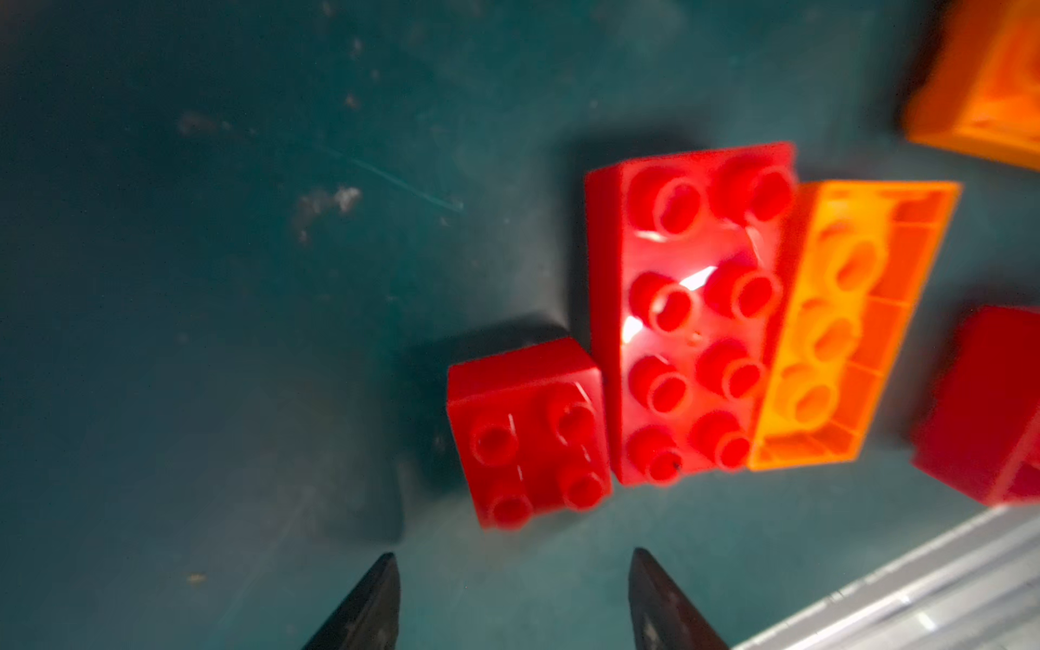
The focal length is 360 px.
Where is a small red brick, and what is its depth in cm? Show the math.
Location: (528, 433)
Edges: (459, 453), (603, 417)
Span in pixels = sqrt((603 - 459)^2 + (453 - 417)^2) = 148 px
Real span: about 3.1 cm
Distance from the camera = focal length * real span / span in pixels = 360 * 3.1 / 148 = 7.5 cm
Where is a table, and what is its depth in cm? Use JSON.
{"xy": [225, 282], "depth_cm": 7.6}
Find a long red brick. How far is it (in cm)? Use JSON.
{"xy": [693, 309], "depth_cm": 7.0}
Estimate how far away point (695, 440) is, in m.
0.083
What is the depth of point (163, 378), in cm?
8.2
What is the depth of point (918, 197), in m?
0.079
